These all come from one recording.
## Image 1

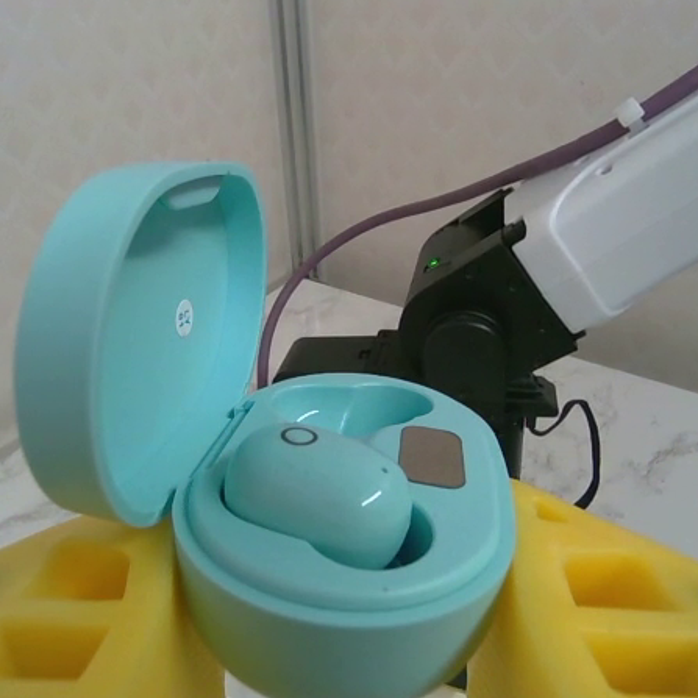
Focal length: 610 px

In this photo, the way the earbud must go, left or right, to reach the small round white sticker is left.
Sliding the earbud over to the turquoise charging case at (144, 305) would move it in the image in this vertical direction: up.
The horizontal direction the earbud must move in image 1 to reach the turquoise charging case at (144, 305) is left.
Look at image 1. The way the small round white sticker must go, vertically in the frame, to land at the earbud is down.
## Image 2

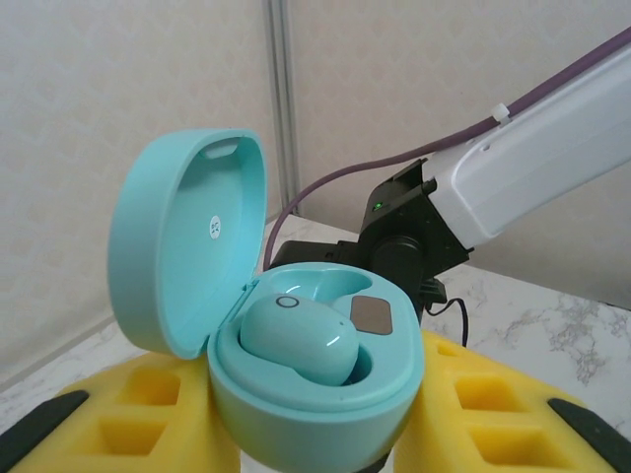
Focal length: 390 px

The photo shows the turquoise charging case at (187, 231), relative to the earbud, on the left.
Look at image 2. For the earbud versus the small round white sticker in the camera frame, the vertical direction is down.
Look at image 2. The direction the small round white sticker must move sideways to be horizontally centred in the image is right.
